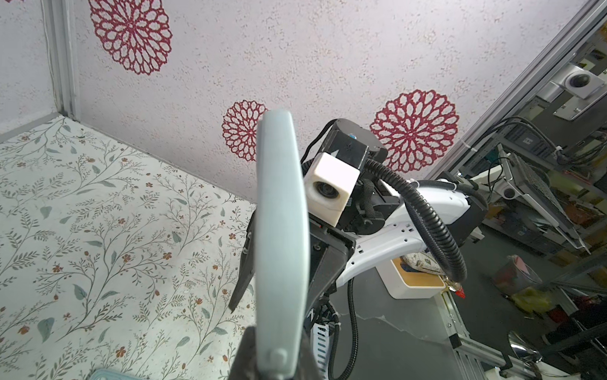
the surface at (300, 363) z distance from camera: 3 inches
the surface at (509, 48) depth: 23 inches
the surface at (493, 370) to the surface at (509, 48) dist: 29 inches
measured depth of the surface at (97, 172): 22 inches
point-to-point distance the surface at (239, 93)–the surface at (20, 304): 23 inches
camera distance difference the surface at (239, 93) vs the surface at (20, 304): 13 inches
